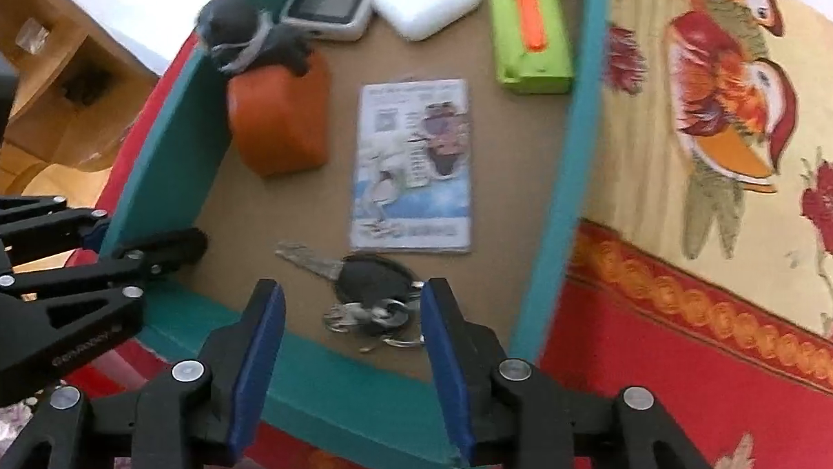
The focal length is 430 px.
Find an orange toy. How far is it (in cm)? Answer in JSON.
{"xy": [275, 108], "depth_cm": 18.3}
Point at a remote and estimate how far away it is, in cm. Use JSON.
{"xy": [328, 3], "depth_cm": 23.5}
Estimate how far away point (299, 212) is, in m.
0.211
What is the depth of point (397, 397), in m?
0.150
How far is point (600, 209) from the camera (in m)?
0.172
